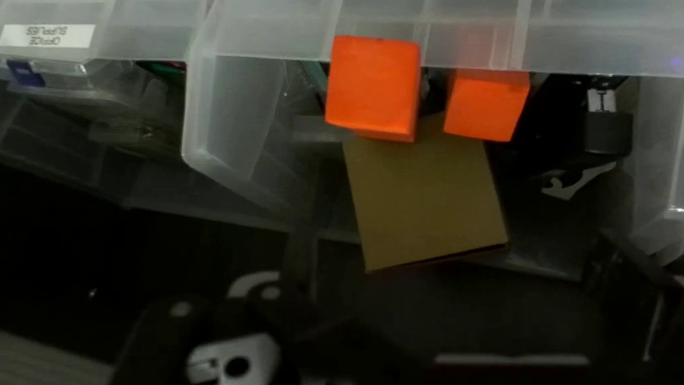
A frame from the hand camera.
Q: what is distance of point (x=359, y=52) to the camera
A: 20.1 centimetres.
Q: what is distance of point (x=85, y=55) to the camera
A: 34.4 centimetres.
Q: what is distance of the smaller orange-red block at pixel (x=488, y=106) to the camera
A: 24.9 centimetres.
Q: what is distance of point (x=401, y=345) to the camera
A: 53.4 centimetres.
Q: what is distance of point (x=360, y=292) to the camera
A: 56.3 centimetres.
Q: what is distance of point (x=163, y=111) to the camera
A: 46.1 centimetres.
